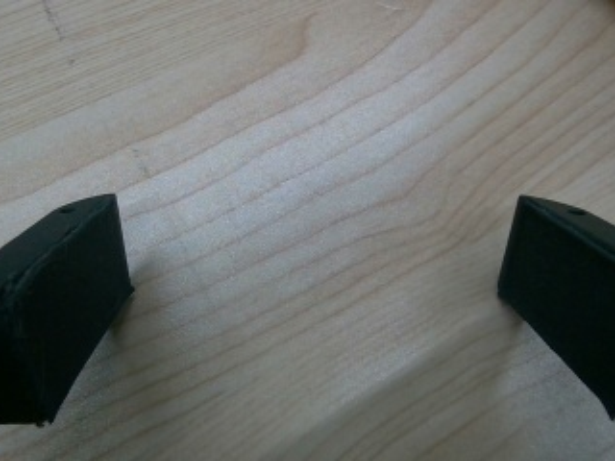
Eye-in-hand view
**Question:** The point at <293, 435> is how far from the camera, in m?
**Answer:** 0.086 m

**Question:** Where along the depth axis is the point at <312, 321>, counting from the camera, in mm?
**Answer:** 95 mm

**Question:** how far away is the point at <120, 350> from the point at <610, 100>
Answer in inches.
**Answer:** 5.9 in

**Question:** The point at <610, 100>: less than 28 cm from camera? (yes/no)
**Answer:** yes

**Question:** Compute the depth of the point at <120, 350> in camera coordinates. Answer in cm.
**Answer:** 8.9 cm

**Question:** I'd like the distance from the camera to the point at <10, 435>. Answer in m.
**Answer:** 0.081 m

